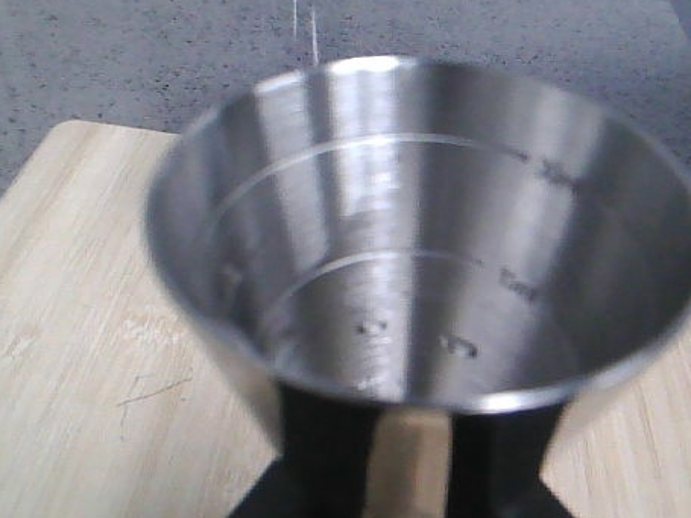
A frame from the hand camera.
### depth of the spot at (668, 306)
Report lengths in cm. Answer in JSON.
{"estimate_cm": 7}

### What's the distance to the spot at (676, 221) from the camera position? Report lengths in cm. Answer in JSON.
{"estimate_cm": 7}

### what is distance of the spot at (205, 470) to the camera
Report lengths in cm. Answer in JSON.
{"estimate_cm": 20}

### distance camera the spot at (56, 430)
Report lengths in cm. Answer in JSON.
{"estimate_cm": 21}

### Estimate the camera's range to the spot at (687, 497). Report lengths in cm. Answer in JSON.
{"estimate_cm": 21}

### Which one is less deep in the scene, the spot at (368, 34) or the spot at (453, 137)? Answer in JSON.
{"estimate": "spot at (453, 137)"}

